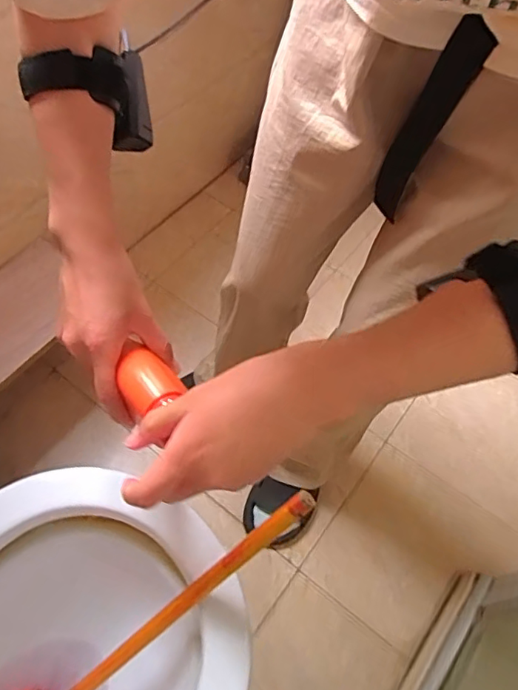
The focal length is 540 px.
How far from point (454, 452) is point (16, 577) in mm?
814

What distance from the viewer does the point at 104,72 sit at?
361 millimetres

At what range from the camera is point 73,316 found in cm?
37.9

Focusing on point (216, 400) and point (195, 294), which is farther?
point (195, 294)

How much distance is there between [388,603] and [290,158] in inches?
29.28

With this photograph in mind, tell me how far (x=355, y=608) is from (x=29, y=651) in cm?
52.6

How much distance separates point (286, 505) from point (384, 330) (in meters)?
0.23

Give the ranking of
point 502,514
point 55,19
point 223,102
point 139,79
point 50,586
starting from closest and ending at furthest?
point 55,19 < point 139,79 < point 50,586 < point 502,514 < point 223,102

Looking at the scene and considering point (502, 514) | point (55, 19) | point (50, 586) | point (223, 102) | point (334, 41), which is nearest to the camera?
point (55, 19)

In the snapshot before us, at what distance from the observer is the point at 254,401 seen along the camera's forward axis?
312 millimetres

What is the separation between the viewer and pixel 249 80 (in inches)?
49.42

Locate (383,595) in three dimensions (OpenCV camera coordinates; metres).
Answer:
(0.202, 0.419, 0.920)

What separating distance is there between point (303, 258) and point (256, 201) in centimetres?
8.8

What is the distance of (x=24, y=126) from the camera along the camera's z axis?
0.78 m

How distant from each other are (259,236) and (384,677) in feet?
2.35

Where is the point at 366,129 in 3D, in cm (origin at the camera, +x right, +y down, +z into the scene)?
(9.1, -18.9, 48.9)

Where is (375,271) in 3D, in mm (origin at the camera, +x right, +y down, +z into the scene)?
(120, -78, 590)

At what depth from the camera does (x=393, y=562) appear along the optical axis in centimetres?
94.9

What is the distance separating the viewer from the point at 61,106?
0.35m

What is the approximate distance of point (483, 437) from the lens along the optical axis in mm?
1115

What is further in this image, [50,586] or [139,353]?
[50,586]

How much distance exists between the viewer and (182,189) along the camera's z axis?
4.233ft

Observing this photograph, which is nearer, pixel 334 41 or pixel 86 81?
pixel 86 81
